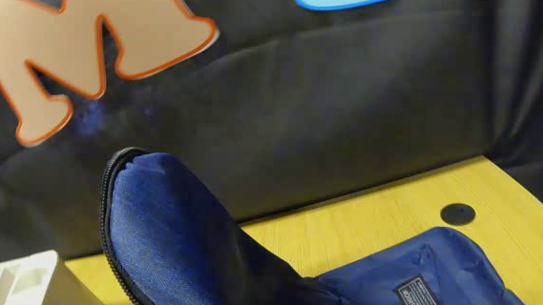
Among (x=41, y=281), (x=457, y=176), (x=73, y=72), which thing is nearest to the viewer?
(x=41, y=281)

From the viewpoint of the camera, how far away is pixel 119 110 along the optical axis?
1.212 feet

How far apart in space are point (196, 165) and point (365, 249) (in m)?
0.267

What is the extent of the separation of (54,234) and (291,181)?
1.586 feet

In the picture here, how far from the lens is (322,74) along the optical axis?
1.239 feet

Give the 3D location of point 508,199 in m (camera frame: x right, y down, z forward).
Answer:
(0.347, 0.059, 0.344)

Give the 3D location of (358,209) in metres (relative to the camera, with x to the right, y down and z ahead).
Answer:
(0.132, 0.093, 0.438)

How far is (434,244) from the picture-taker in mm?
291

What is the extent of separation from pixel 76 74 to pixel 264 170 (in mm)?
308

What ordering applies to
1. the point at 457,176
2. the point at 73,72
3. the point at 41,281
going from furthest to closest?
the point at 457,176 → the point at 73,72 → the point at 41,281

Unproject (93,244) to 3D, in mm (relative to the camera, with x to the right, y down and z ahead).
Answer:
(-356, 195, 505)

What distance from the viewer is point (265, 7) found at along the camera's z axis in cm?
33.5

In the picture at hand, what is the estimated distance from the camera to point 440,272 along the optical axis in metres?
0.254

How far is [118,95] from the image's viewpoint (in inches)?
14.16

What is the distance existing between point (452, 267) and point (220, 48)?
0.380 m

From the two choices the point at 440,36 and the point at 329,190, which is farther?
the point at 329,190

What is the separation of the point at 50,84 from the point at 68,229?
1.067ft

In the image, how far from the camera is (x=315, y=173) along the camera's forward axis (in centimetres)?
45.0

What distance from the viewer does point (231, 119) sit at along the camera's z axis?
397 millimetres

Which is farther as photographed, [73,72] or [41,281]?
[73,72]

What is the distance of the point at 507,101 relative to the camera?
39.6 centimetres

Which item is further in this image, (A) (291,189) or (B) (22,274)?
(A) (291,189)

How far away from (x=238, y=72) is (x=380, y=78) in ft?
0.609
